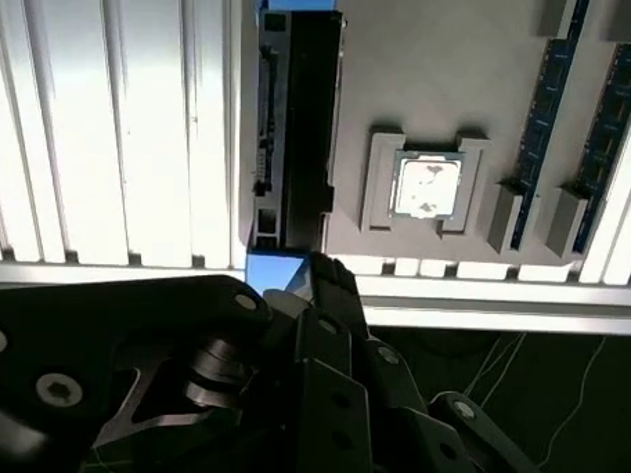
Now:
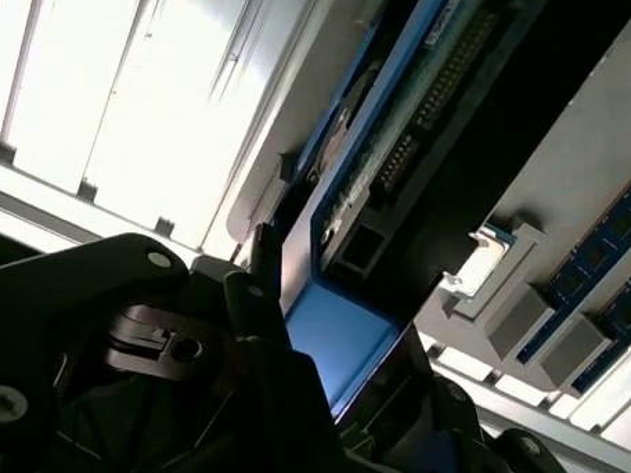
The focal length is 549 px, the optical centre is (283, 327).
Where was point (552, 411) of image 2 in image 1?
[582, 279]
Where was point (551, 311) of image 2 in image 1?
[519, 198]
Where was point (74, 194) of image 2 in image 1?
[126, 265]
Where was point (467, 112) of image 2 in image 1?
[282, 118]
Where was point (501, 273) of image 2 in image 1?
[466, 185]
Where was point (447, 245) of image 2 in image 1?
[315, 196]
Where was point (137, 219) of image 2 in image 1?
[176, 264]
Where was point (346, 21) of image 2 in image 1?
[257, 56]
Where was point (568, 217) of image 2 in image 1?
[503, 117]
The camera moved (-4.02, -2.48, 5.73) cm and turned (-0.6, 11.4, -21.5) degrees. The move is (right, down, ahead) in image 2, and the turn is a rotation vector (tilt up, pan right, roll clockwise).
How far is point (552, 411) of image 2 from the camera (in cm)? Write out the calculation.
Same point in image 1: (582, 279)
Lens distortion: small
Corrected for the turn = (582, 279) rotated by (0.6, -11.4, 21.5) degrees = (453, 362)
Disparity in x = 453 - 552 = -99 px
Pixels from centre = 453 - 283 = 170 px
Depth = (focal length * move right - pixels from centre * move ahead) / disparity = (549 * (-4.02) - 170 * 5.73) / (-99) = (-2206.98 - 974.1) / (-99) = -3181.08 / (-99) = 32.1 cm
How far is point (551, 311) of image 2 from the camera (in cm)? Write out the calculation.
Same point in image 1: (519, 198)
Lens distortion: small
Corrected for the turn = (519, 198) rotated by (0.6, -11.4, 21.5) degrees = (430, 271)
Disparity in x = 430 - 551 = -121 px
Pixels from centre = 430 - 283 = 147 px
Depth = (focal length * move right - pixels from centre * move ahead) / disparity = (549 * (-4.02) - 147 * 5.73) / (-121) = (-2206.98 - 842.31) / (-121) = -3049.29 / (-121) = 25.2 cm
